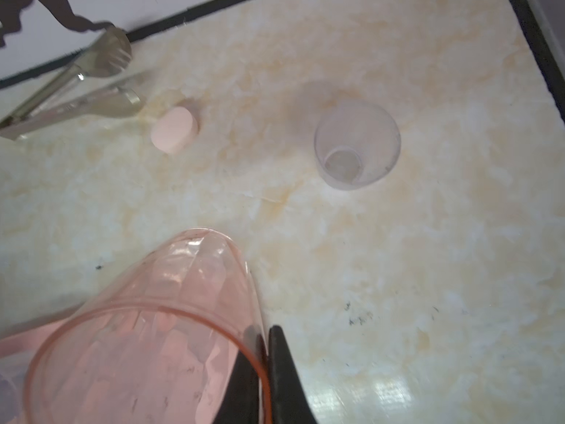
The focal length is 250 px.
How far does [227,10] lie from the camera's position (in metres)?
0.329

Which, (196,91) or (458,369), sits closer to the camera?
(458,369)

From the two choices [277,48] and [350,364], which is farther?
[277,48]

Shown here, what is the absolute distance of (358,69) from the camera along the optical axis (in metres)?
0.307

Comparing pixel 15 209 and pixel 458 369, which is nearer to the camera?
pixel 458 369

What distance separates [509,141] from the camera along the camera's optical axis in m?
0.287

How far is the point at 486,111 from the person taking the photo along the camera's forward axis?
0.958 feet

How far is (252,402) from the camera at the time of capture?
6.3cm

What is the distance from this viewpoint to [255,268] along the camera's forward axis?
0.294m

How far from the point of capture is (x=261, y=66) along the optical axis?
1.041ft

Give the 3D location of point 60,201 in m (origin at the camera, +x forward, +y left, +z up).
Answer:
(0.320, 0.313, 0.013)

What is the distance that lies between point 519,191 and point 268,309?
29.7cm

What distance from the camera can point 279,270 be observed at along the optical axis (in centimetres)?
29.2

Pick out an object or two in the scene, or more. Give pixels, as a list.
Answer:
- pink glass (150, 352)

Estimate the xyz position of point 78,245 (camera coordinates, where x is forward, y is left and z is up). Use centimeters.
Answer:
(31.3, 27.6, -4.2)

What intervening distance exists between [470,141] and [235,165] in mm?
272

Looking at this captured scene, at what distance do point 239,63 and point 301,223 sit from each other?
0.217 metres

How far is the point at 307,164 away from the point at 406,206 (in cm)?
12.0
